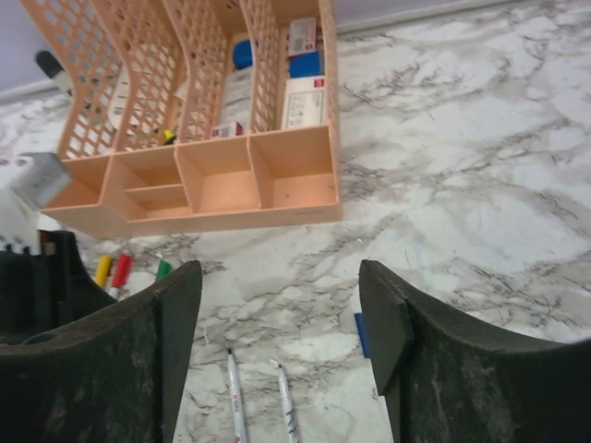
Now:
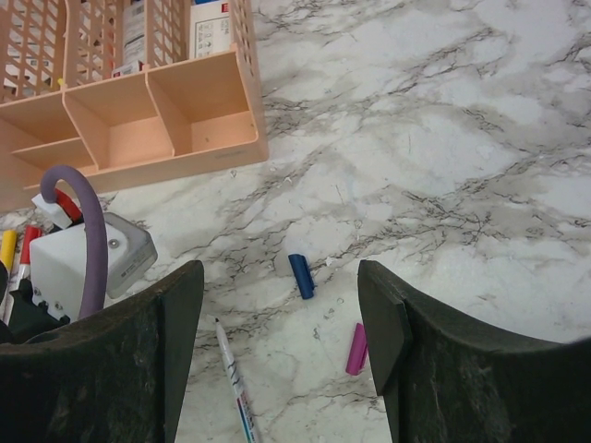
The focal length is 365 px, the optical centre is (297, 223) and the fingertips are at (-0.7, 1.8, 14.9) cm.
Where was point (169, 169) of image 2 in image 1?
[252, 219]
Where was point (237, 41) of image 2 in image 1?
[329, 115]
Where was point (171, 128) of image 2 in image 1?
[260, 184]
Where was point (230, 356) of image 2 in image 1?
[289, 404]
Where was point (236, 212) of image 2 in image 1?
[308, 266]
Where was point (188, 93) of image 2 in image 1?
[279, 155]
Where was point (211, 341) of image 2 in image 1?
[271, 385]
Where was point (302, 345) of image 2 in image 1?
[359, 404]
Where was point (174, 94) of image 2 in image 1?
[267, 155]
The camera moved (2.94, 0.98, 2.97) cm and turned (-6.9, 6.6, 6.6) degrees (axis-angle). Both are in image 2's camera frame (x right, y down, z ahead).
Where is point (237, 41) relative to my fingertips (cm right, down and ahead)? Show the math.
Match in image 1: (329, 115)
Lens distortion: small
Without the rotation = (329, 115) rotated by (6.9, -6.6, -6.6) degrees = (272, 65)
Shift in x = 272 - 237 = 35 px
Pixels from centre = 272 - 297 = -25 px
Depth = (focal length × move right - pixels from centre × move ahead) / shift = (365 × 2.94 - (-25) × 2.97) / 35 = (1073.1 - (-74.25)) / 35 = 1147.35 / 35 = 32.8 cm
Right of the camera ≈ -5.4 cm
Down from the camera ≈ -16.5 cm
Offset = (right, down, depth) - fingertips = (-5.4, -16.5, 32.8) - (-0.7, 1.8, 14.9) = (-4.7, -18.3, 17.9) cm
If I closed now, would that point be between the fingertips? no
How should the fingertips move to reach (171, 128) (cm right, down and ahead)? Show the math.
Match in image 1: (260, 184)
Lens distortion: small
Without the rotation = (260, 184) rotated by (6.9, -6.6, -6.6) degrees = (209, 145)
Shift in x = 209 - 171 = 38 px
Pixels from centre = 209 - 297 = -88 px
Depth = (focal length × move right - pixels from centre × move ahead) / shift = (365 × 2.94 - (-88) × 2.97) / 38 = (1073.1 - (-261.36)) / 38 = 1334.46 / 38 = 35.1 cm
Right of the camera = (x - centre x) × depth / focal length = (171 - 297) × 35.1 / 365 = -12.1 cm
Down from the camera = (y - centre y) × depth / focal length = (128 - 223) × 35.1 / 365 = -9.1 cm
Offset = (right, down, depth) - fingertips = (-12.1, -9.1, 35.1) - (-0.7, 1.8, 14.9) = (-11.4, -10.9, 20.2) cm
If I closed now, would that point be between the fingertips? no
